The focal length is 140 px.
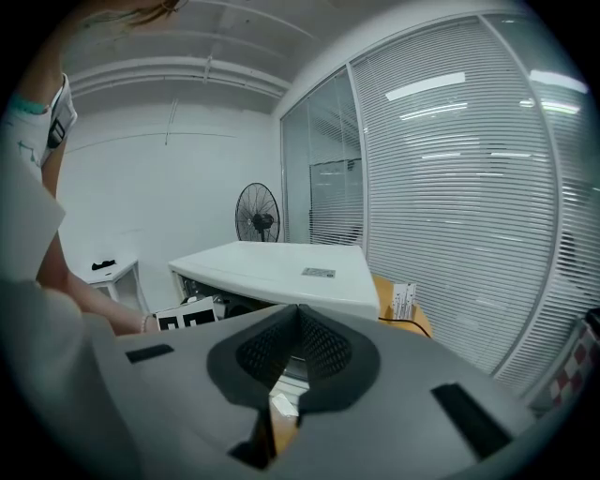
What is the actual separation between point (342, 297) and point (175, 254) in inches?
72.17

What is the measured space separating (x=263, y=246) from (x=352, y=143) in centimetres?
98.3

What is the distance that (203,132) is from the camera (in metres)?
1.27

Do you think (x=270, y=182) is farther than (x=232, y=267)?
Yes

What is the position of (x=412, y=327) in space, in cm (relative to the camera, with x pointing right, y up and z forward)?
(36.2, -30.2, 34.6)

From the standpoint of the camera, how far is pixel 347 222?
42.29 inches

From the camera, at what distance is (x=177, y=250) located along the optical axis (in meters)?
1.27

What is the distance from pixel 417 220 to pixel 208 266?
89.7cm

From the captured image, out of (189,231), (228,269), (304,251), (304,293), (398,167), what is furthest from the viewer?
(189,231)

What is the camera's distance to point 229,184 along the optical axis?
1.56 m

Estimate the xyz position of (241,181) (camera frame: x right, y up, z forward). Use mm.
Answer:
(-757, 682, 1637)

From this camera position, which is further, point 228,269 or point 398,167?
point 398,167

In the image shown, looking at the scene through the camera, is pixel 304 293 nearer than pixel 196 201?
Yes

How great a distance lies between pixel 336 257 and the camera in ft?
0.96

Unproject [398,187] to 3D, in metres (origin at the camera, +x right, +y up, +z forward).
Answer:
(0.545, 0.269, 0.683)

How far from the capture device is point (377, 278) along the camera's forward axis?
745 mm

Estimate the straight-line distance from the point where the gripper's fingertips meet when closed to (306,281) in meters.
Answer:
0.09

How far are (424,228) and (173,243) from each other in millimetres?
2148

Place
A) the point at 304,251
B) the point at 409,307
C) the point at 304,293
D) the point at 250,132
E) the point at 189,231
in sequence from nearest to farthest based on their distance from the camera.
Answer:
the point at 304,293, the point at 304,251, the point at 409,307, the point at 189,231, the point at 250,132

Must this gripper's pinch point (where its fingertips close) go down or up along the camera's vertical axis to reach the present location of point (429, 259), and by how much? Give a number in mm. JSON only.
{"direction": "down", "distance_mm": 71}

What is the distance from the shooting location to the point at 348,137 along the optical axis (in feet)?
2.99

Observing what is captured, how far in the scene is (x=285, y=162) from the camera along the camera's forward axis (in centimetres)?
164.2

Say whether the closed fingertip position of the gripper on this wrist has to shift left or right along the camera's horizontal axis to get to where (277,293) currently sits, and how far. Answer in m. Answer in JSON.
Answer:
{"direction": "left", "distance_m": 0.023}

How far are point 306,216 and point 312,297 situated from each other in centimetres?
136.5

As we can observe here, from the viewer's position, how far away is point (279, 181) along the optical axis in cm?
171.7

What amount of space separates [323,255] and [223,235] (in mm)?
1618

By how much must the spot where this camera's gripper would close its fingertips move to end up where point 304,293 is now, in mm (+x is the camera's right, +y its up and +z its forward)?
(10, -17, 57)
